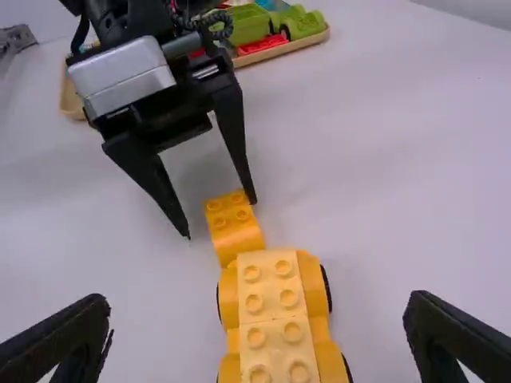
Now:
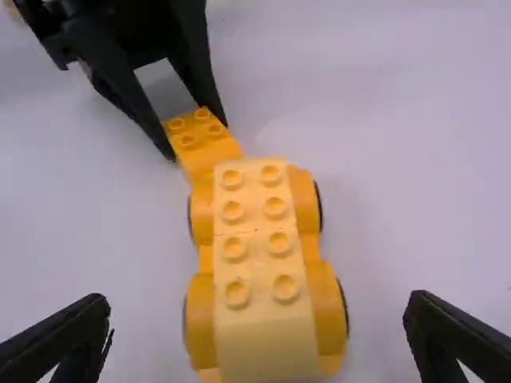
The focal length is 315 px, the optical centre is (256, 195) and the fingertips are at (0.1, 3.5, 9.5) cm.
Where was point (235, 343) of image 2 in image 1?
out of view
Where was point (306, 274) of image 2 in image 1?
[316, 359]
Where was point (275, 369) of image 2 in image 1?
out of view
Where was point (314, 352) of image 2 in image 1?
out of view
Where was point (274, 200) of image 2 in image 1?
[287, 292]
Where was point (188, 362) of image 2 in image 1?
out of view
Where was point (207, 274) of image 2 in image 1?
[234, 355]
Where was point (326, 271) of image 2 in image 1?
[334, 352]
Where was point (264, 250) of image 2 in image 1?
[280, 338]
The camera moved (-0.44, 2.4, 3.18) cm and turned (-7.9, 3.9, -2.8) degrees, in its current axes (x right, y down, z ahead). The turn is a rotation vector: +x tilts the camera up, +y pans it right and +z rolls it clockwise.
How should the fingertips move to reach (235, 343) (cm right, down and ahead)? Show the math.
Match in image 1: out of view, so can't triangulate
Depth ≈ 9.8 cm
Right of the camera = (x − centre x) × depth / focal length = (235 − 256) × 9.8 / 315 = -0.7 cm
Down from the camera = (y − centre y) × depth / focal length = (343 − 195) × 9.8 / 315 = 4.6 cm
From the fingertips = (right, down, depth) − fingertips = (-0.7, 4.6, 9.8) − (0.1, 3.5, 9.5) = (-0.8, 1.1, 0.3) cm
Between the fingers? maybe
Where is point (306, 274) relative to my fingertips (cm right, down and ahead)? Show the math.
Match in image 1: (316, 359)
Lens distortion: small
Corrected for the turn = (316, 359) rotated by (7.9, -3.9, 2.8) degrees = (285, 308)
Disparity in y = 308 − 274 = 34 px
Pixels from centre = 308 − 195 = 113 px
Depth = (focal length × move down − pixels from centre × move ahead) / disparity = (315 × 2.4 − 113 × 3.18) / 34 = (756 − 359.34) / 34 = 396.66 / 34 = 11.7 cm
Right of the camera = (x − centre x) × depth / focal length = (306 − 256) × 11.7 / 315 = 1.9 cm
Down from the camera = (y − centre y) × depth / focal length = (274 − 195) × 11.7 / 315 = 2.9 cm
From the fingertips = (right, down, depth) − fingertips = (1.9, 2.9, 11.7) − (0.1, 3.5, 9.5) = (1.8, -0.6, 2.2) cm
Between the fingers? no
